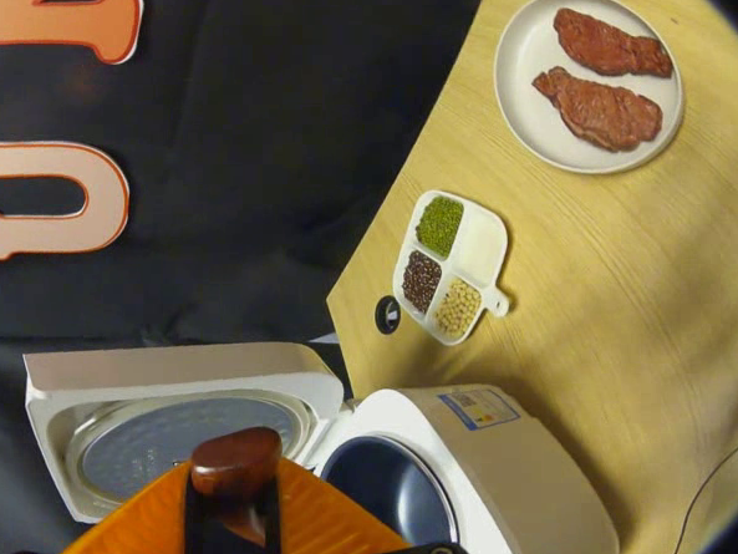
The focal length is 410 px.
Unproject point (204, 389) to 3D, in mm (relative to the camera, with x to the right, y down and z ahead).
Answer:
(-92, 75, 209)

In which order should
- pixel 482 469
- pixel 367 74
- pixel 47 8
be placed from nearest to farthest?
pixel 482 469, pixel 47 8, pixel 367 74

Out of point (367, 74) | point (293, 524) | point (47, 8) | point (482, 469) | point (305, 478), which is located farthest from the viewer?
point (367, 74)

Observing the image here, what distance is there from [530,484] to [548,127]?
1.088 ft

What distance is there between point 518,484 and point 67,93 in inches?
25.62

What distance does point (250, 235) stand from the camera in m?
0.711

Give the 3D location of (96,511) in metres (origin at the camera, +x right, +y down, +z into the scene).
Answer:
(-0.205, 0.231, 0.223)

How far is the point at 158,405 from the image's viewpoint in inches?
8.41

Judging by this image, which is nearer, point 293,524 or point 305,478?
point 293,524

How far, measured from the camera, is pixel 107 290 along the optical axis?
2.259 feet

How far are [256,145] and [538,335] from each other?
47.4 cm

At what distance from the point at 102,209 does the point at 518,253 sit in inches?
23.90

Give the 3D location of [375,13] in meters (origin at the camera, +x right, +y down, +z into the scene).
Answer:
(0.048, -0.393, 0.431)

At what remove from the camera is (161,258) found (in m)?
0.678

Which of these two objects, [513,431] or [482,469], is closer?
[482,469]

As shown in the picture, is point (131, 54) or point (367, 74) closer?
point (131, 54)

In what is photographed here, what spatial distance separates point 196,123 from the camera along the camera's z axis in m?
0.485

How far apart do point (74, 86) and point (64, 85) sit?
0.57 inches

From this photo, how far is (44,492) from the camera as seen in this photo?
18.17 inches

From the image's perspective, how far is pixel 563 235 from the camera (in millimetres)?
347

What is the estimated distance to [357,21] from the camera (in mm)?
436

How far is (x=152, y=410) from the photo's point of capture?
21.4cm

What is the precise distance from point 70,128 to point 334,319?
562 millimetres
